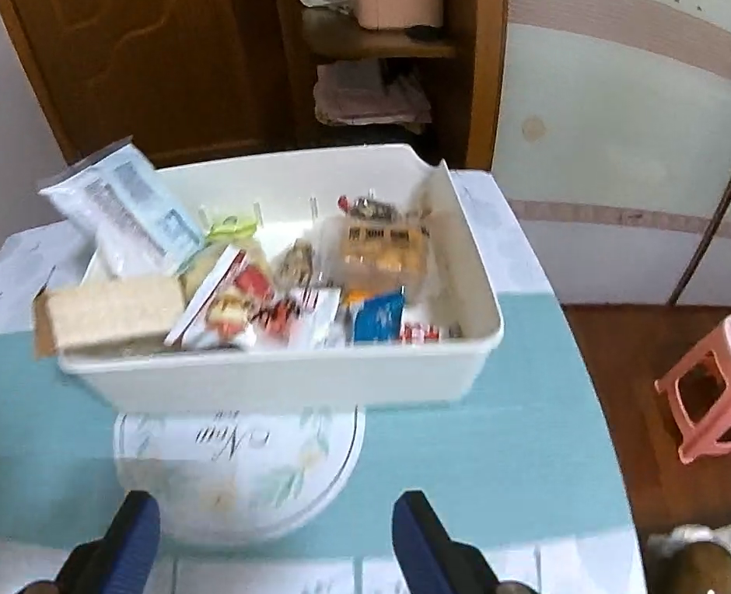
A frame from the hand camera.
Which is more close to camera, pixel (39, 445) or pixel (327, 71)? pixel (39, 445)
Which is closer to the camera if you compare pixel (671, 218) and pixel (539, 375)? pixel (539, 375)
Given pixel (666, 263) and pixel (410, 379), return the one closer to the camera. pixel (410, 379)
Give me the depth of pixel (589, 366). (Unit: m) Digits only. 1.207
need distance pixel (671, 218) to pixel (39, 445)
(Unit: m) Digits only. 1.407
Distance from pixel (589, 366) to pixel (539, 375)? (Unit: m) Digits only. 0.957
